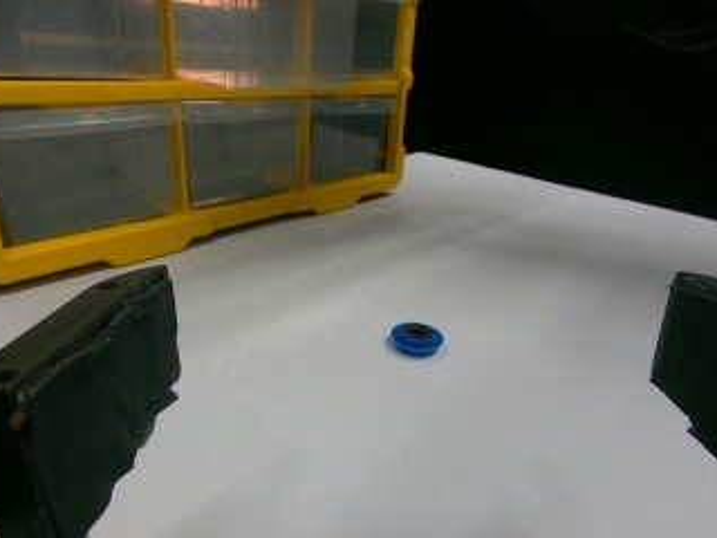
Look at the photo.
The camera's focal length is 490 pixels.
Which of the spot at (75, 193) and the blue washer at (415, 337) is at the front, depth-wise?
the blue washer at (415, 337)

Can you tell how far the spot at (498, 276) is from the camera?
36.6 centimeters

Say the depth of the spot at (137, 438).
8.0 centimeters

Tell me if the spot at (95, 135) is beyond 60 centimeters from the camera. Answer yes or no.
no

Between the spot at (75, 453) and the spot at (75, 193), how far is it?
29.6 centimeters

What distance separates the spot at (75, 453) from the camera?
6.3 centimeters

